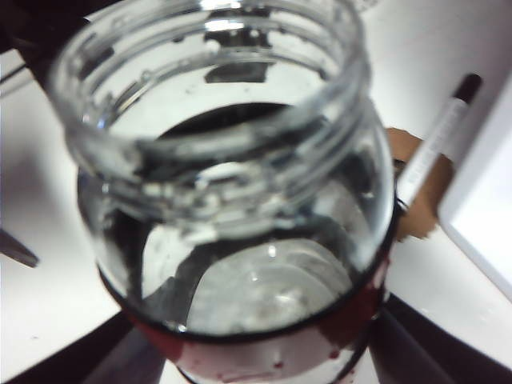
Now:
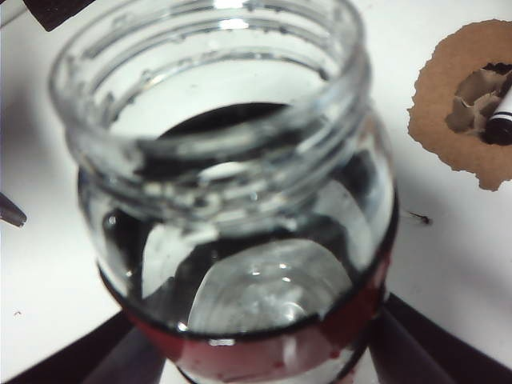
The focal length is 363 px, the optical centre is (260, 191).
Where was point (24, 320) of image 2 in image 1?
[40, 343]
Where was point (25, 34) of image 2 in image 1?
[28, 103]
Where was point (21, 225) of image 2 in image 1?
[34, 266]
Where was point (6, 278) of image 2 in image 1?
[22, 310]
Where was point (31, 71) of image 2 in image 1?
[36, 136]
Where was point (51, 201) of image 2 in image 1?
[59, 246]
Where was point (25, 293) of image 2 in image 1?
[40, 321]
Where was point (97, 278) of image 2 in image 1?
[101, 307]
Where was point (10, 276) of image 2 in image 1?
[26, 308]
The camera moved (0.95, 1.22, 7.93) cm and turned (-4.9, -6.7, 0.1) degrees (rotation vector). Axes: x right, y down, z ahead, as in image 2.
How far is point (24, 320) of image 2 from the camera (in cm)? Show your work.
Same point in image 1: (40, 343)
Lens distortion: small
Without the rotation = (40, 343) rotated by (4.9, 6.7, -0.1) degrees = (100, 300)
Shift in x = 100 − 24 = 76 px
Pixels from centre = 100 − 260 = -160 px
Depth = (focal length × move right − pixels from centre × move ahead) / shift = (363 × 0.95 − (-160) × 7.93) / 76 = (344.85 − (-1268.8)) / 76 = 1613.65 / 76 = 21.2 cm
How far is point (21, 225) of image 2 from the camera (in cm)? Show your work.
Same point in image 1: (34, 266)
Lens distortion: small
Without the rotation = (34, 266) rotated by (4.9, 6.7, -0.1) degrees = (92, 231)
Shift in x = 92 − 21 = 71 px
Pixels from centre = 92 − 260 = -168 px
Depth = (focal length × move right − pixels from centre × move ahead) / shift = (363 × 0.95 − (-168) × 7.93) / 71 = (344.85 − (-1332.24)) / 71 = 1677.09 / 71 = 23.6 cm
